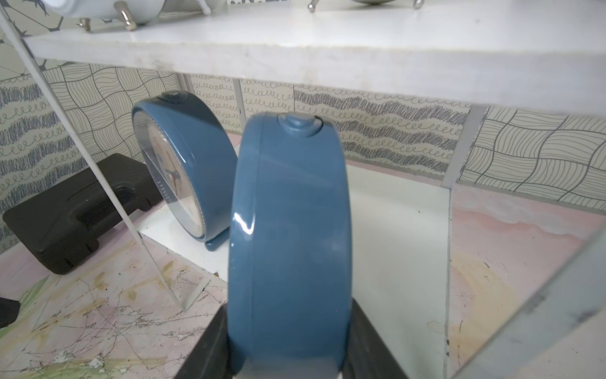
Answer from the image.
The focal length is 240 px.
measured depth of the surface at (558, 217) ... 18.5 in
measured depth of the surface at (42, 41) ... 5.0 in
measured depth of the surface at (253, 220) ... 2.6 in
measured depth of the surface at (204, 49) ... 3.2 in
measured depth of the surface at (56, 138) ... 19.2 in
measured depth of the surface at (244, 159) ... 2.7 in
